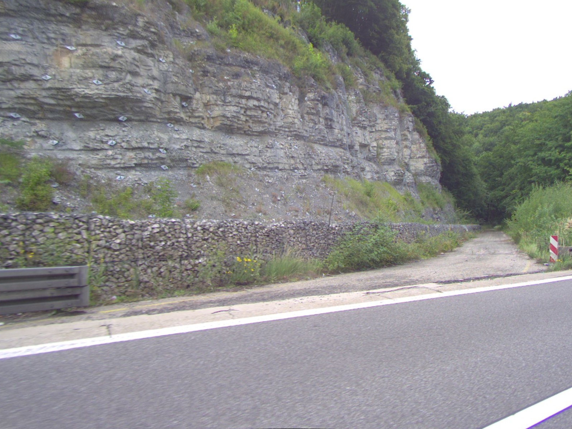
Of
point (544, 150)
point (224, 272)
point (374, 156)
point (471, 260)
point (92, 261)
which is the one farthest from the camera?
point (544, 150)

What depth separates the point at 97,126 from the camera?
14981mm

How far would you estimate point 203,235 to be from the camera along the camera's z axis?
28.4 feet

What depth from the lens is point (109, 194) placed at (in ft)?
43.7

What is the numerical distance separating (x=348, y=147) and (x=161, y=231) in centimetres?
2497

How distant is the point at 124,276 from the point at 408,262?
1076 cm

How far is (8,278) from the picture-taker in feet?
17.3

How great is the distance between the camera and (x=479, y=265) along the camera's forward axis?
42.3ft

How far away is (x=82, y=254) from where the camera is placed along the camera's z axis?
6.91m

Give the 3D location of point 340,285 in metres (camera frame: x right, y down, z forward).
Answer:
(1.33, 1.67, 8.52)

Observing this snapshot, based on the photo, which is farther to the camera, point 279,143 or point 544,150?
point 544,150

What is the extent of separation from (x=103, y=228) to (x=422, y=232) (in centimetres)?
1681

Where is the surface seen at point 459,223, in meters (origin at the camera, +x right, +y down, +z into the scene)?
(19.02, 0.96, 38.14)

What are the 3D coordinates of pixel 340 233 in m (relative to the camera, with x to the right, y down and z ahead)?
(1.92, 0.65, 12.30)

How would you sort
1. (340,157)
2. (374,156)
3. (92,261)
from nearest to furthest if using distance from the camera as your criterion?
(92,261) < (340,157) < (374,156)

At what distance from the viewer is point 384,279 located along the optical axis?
945cm

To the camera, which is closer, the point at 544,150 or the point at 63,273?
the point at 63,273

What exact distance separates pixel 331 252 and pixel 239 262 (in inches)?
135

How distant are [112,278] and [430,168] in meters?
60.1

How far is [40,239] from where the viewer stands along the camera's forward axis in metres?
6.60

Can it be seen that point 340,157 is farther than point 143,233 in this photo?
Yes

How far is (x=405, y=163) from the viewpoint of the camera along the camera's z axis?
159 feet

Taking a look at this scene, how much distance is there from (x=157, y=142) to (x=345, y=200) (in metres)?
12.2
